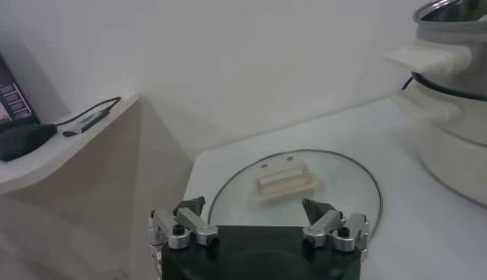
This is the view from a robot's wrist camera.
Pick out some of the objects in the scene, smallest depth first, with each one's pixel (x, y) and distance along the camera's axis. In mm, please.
- metal steamer pot: [447, 60], 240 mm
- white electric cooker: [424, 230], 300 mm
- black computer mouse: [17, 141], 385 mm
- glass pot lid: [270, 191], 398 mm

